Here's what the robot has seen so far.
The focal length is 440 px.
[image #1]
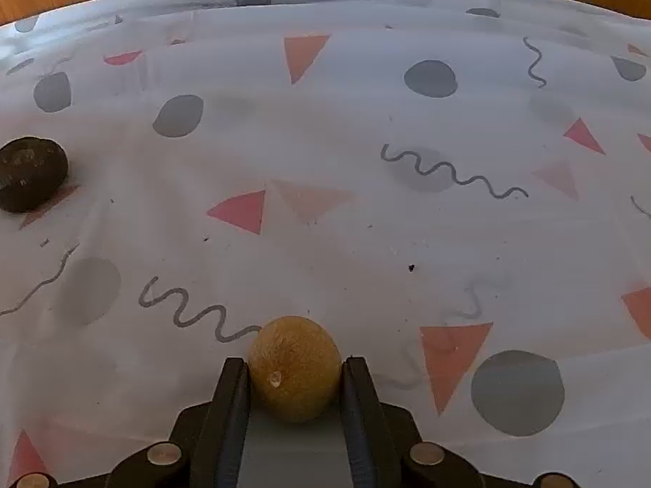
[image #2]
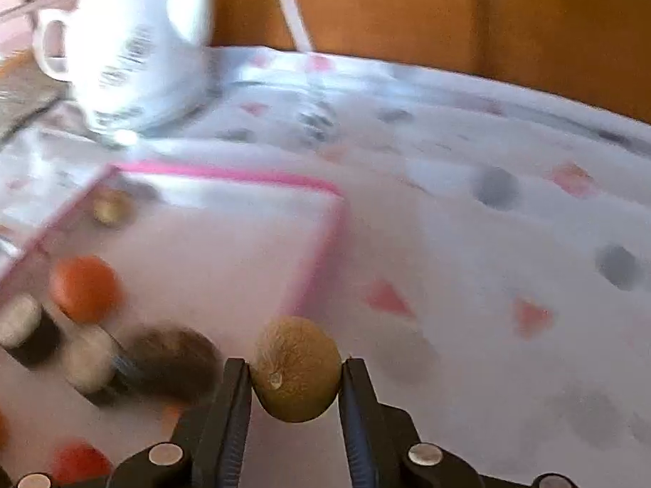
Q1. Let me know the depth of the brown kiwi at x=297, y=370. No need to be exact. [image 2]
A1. Its depth is about 0.11 m.

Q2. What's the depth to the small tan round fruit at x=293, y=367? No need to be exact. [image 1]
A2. Maybe 0.11 m.

